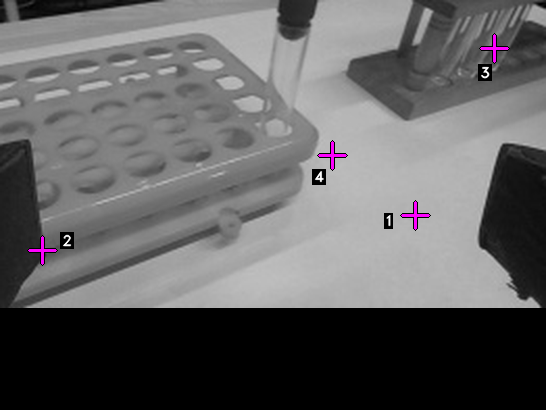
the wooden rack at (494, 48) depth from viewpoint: 370 mm
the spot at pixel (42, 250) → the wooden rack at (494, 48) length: 372 mm
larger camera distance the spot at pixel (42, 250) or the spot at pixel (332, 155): the spot at pixel (332, 155)
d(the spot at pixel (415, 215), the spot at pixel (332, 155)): 61 mm
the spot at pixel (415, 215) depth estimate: 262 mm
